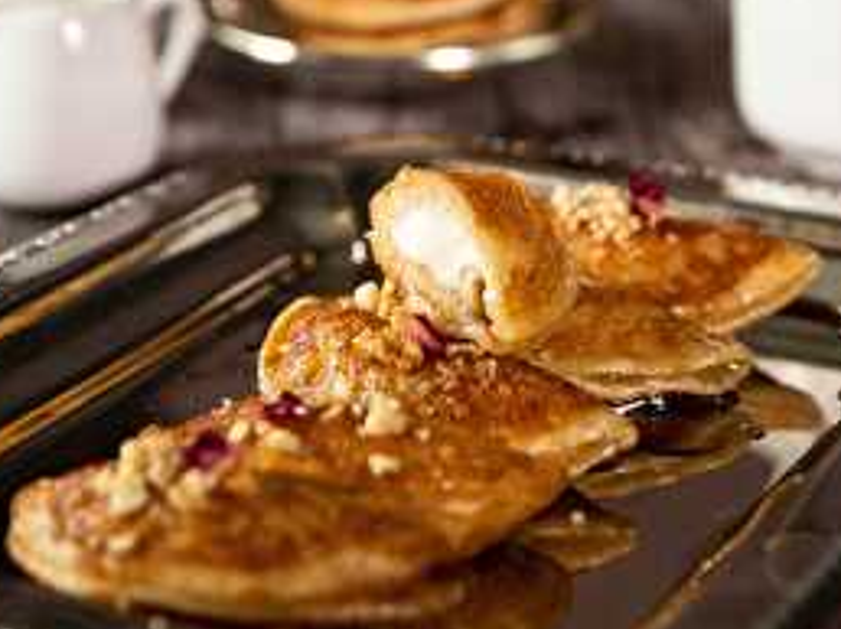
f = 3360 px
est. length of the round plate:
114 millimeters
